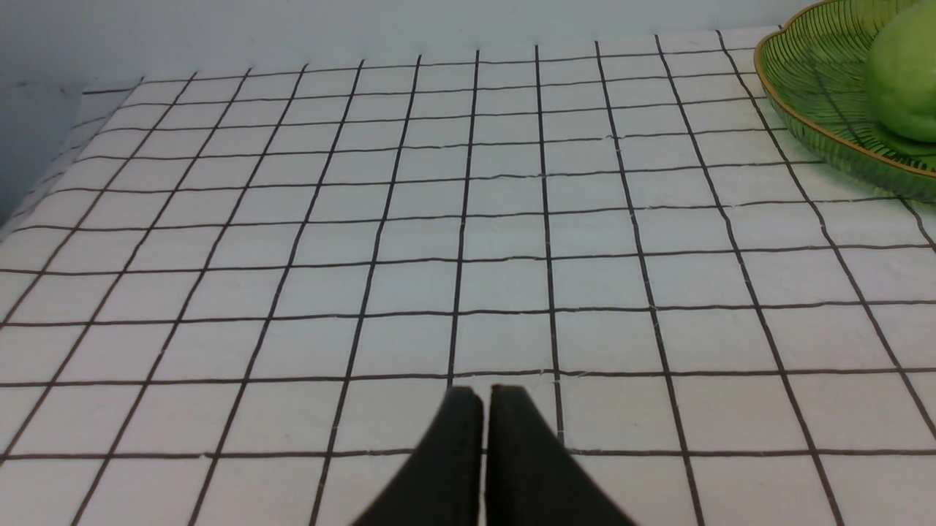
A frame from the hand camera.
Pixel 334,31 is 0.025m above the tabletop.
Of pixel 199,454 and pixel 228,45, pixel 199,454 is lower.
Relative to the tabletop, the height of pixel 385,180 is 0.000m.
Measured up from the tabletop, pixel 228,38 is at 0.026m.
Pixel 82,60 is 0.018m above the tabletop.
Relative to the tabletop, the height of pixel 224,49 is 0.017m.
